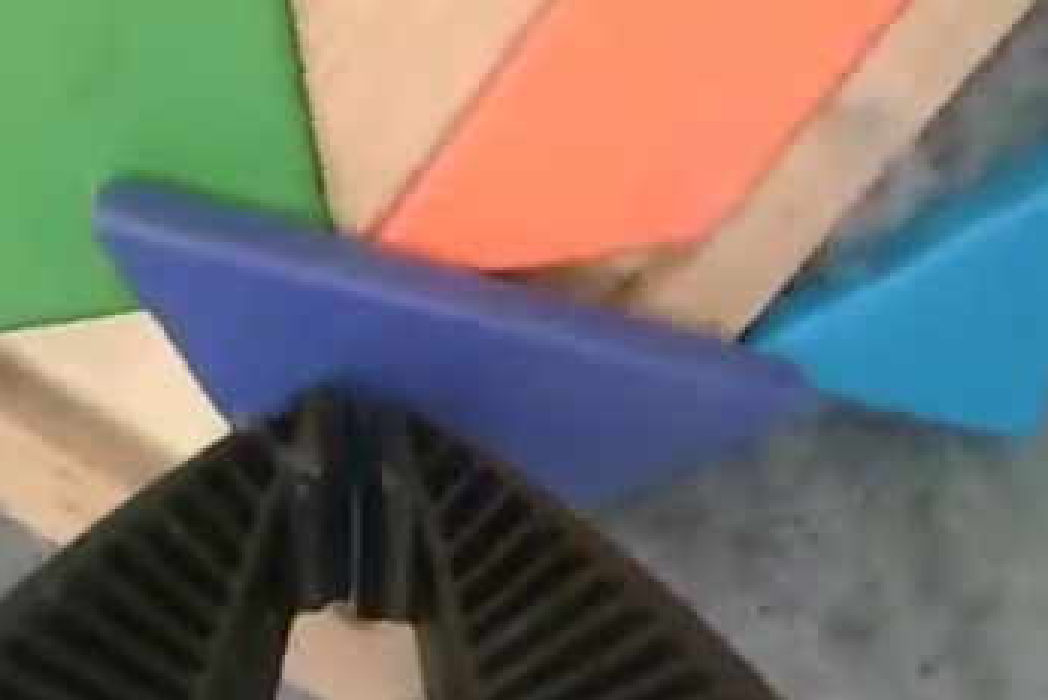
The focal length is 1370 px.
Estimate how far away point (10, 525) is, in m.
0.14
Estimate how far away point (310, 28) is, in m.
0.12
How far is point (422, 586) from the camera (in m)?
0.11
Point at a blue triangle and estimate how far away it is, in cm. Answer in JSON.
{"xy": [589, 398], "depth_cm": 12.3}
